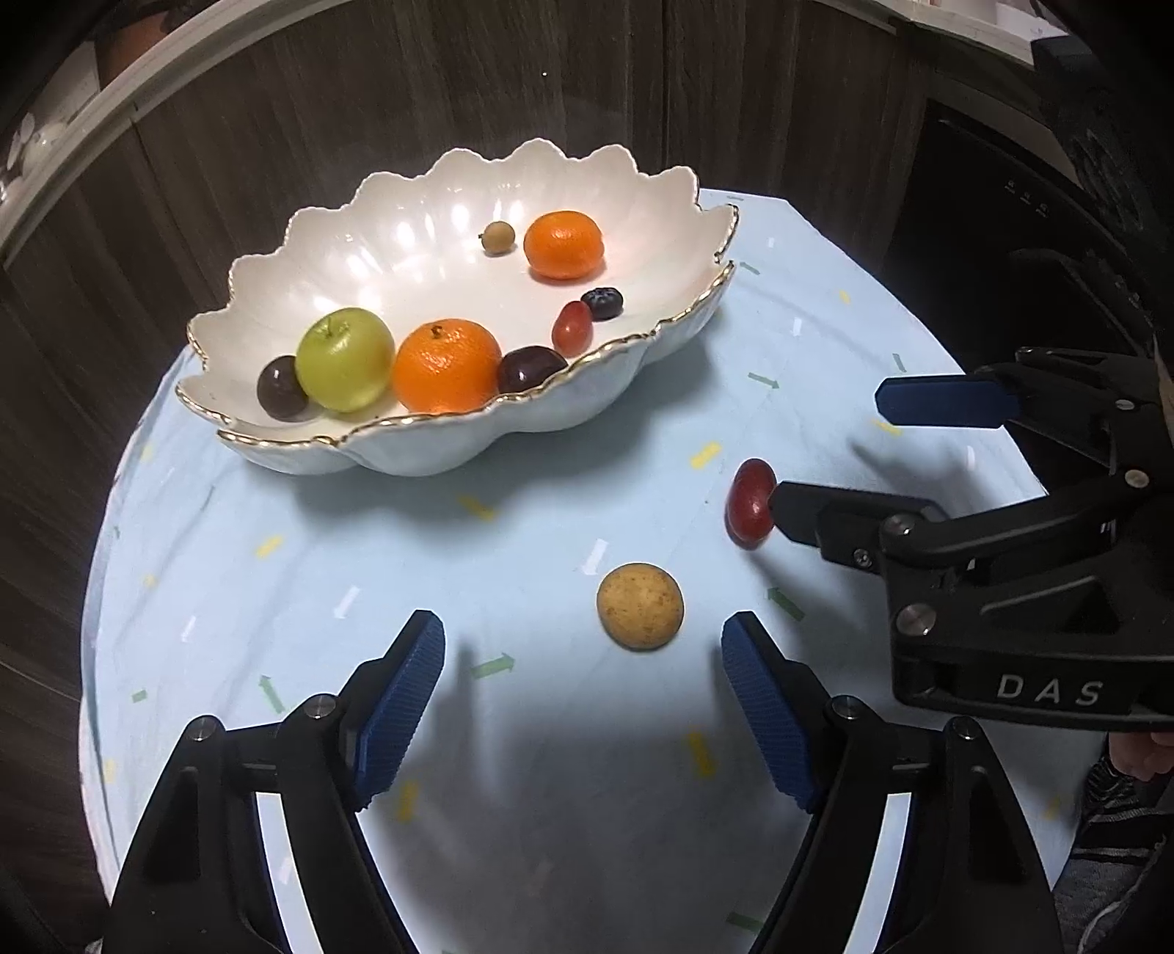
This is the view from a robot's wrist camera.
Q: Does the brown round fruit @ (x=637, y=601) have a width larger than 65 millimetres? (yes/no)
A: No
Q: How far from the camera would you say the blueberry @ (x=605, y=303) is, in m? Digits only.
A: 0.213
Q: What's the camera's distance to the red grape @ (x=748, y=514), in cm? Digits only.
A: 15.1
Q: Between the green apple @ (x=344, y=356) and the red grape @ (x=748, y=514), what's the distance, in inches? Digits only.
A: 6.9
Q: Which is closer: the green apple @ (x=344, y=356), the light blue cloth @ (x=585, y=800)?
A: light blue cloth
